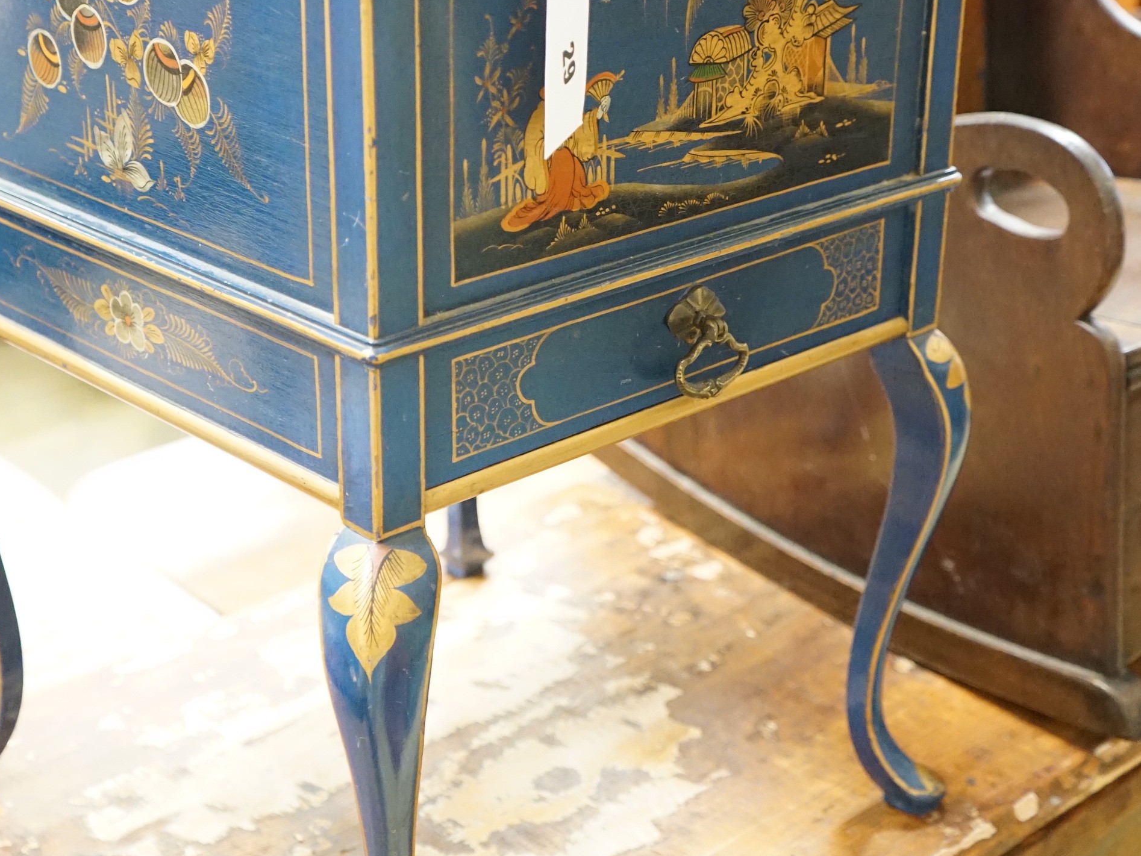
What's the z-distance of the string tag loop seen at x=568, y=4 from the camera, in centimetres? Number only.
104.2
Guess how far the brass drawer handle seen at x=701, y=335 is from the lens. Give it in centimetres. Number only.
116.4
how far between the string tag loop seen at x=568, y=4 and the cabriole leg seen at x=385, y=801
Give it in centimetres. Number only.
31.7
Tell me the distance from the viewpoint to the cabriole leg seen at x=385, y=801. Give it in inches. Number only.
43.0
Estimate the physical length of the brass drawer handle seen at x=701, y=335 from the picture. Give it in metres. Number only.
0.046
